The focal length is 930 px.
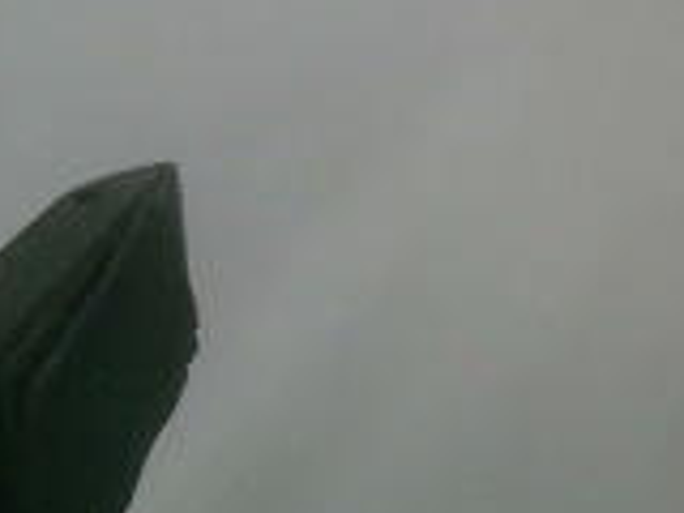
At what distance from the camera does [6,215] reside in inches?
7.30

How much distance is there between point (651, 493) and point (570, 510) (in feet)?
0.061

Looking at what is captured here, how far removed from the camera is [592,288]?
0.201 m

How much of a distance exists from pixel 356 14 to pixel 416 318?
0.072m

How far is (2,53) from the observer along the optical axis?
0.195 m

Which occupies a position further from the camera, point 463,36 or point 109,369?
point 463,36

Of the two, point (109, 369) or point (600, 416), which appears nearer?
point (109, 369)

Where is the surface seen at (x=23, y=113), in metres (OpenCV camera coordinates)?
(-0.063, -0.029, 0.192)

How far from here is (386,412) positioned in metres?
0.186

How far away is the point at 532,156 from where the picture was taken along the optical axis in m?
0.208

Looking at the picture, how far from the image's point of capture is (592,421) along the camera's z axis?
19.3 centimetres

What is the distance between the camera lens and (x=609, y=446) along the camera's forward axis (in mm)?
192

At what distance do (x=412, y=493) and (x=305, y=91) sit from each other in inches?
3.41

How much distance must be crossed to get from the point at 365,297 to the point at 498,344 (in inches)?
1.16

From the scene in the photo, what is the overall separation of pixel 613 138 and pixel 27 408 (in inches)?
6.76

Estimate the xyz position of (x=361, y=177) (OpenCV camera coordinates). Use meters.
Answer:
(0.005, -0.017, 0.200)

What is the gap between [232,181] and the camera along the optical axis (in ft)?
0.639

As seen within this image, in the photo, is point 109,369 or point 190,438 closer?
point 109,369

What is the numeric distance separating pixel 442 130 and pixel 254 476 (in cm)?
8.3

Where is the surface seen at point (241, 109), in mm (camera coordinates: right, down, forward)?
(-21, -32, 200)

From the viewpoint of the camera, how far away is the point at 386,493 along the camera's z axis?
0.597 ft

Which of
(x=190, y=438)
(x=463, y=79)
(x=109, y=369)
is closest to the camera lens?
(x=109, y=369)

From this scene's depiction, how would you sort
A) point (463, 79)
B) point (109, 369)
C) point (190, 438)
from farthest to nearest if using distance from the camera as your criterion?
1. point (463, 79)
2. point (190, 438)
3. point (109, 369)
